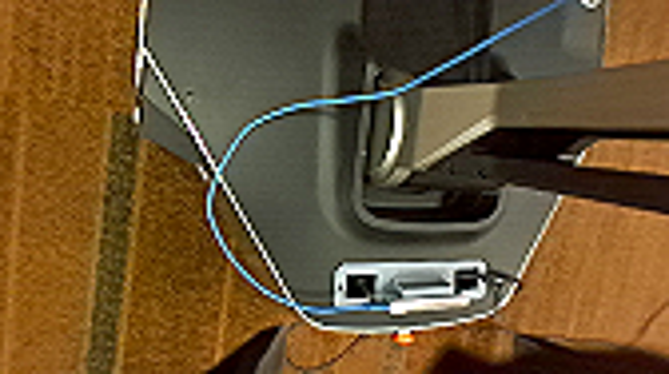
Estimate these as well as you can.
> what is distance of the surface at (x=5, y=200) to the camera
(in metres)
Around 0.592 metres
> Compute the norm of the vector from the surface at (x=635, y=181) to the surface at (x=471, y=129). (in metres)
Around 0.112 metres
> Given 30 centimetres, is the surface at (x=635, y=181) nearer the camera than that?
Yes
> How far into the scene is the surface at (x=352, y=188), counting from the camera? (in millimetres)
Around 390 millimetres
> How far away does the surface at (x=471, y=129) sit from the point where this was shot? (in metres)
Around 0.279 metres
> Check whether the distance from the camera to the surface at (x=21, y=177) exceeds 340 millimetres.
Yes
